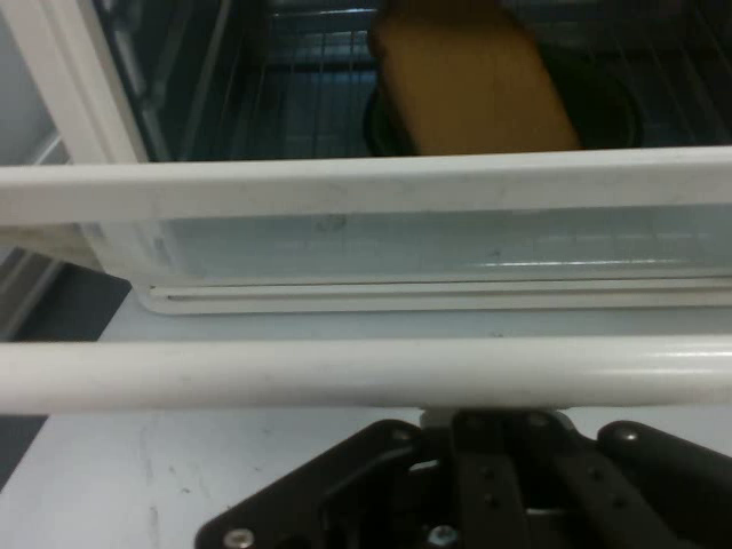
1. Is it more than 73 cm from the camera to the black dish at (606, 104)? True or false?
False
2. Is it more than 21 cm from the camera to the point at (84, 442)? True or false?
True
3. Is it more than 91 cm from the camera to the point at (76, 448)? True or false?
False
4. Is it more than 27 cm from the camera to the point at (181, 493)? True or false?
True
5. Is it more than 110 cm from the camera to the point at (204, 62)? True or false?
False
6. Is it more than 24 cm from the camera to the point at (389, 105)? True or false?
True
